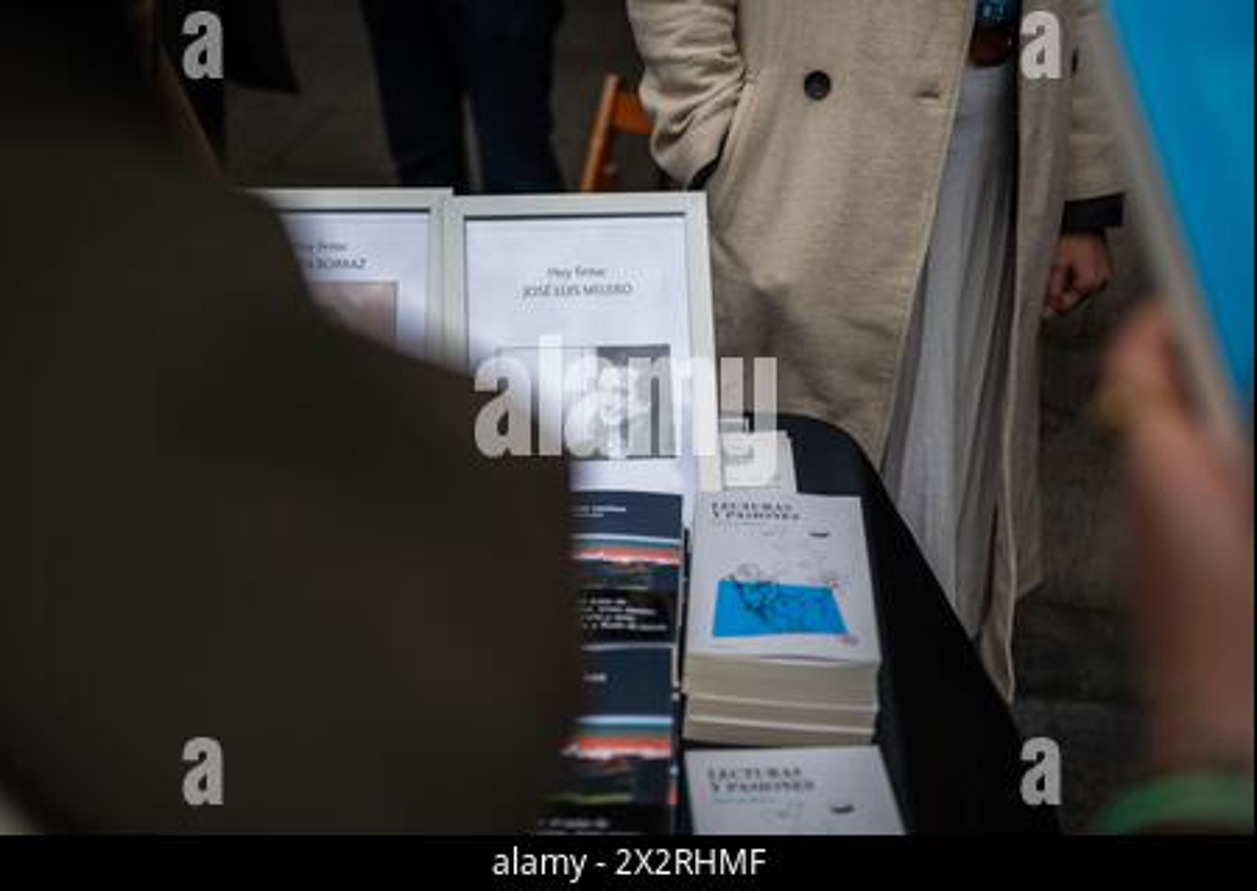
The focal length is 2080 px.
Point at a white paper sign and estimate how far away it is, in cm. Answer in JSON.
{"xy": [593, 336], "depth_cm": 181.5}
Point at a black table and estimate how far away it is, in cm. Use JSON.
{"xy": [923, 668], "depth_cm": 166.5}
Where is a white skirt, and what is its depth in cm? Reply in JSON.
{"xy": [962, 353], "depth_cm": 236.7}
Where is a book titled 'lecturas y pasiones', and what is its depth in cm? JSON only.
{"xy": [780, 624], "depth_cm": 156.7}
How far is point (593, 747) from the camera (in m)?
1.477
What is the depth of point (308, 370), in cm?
119.1
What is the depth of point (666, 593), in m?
1.613
